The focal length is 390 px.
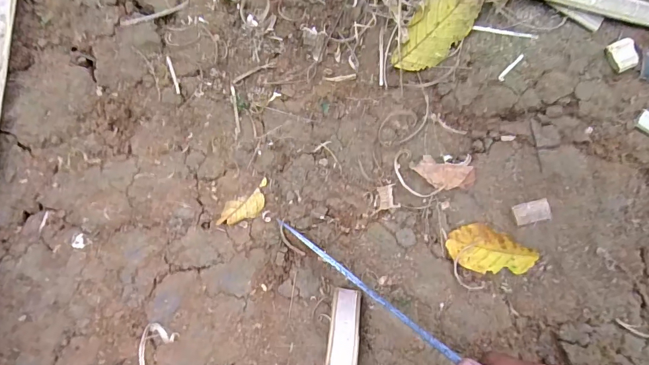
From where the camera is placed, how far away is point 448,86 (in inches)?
16.64

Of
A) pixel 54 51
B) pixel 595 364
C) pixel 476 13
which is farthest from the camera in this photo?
pixel 54 51

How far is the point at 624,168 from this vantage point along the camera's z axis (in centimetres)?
41.3

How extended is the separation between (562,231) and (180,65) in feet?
1.468

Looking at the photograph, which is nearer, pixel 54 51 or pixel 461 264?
pixel 461 264

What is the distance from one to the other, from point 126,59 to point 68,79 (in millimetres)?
67

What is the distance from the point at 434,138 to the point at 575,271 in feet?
0.623

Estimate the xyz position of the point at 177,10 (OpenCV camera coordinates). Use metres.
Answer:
(-0.171, -0.199, 0.458)

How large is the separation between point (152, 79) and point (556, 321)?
491mm

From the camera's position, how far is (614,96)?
0.426 m

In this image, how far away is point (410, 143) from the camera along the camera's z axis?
418 mm

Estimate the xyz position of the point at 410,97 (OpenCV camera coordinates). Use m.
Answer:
(0.094, -0.094, 0.435)

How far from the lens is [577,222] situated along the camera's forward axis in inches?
15.70

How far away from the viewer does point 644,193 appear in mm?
408

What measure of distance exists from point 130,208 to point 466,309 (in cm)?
35.4

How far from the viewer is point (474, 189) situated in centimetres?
40.5

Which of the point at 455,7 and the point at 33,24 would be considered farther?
the point at 33,24

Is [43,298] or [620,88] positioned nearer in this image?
[43,298]

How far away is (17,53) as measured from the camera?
45.1cm

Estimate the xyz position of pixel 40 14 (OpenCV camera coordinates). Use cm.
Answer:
(-33.6, -19.8, 46.8)

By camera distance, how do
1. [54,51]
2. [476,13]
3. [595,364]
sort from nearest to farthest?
[595,364]
[476,13]
[54,51]

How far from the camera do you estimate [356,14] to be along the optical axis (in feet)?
1.486

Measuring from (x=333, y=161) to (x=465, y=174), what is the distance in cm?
13.7
